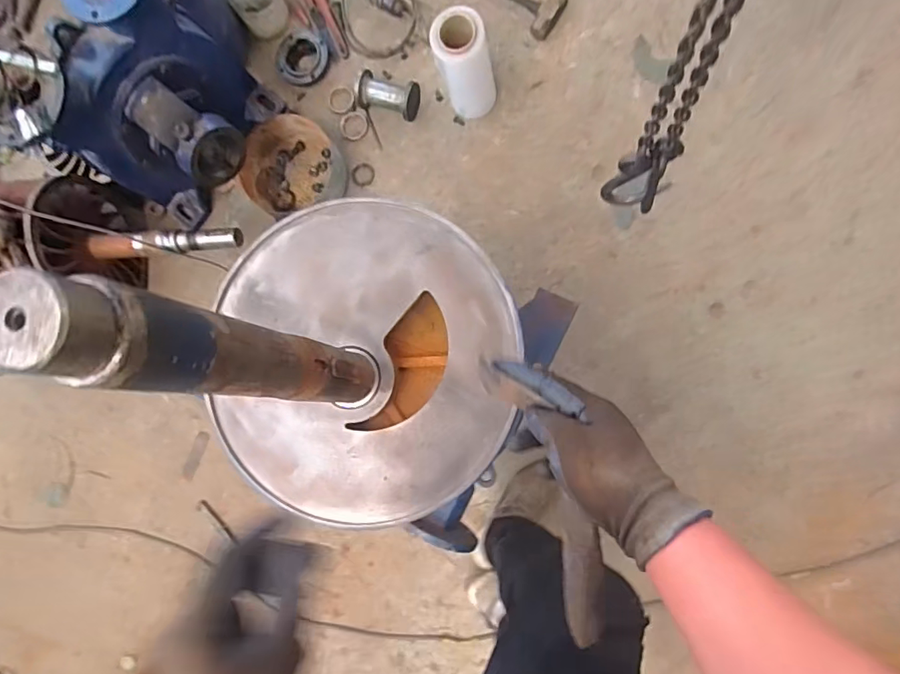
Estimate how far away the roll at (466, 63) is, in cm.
123.5
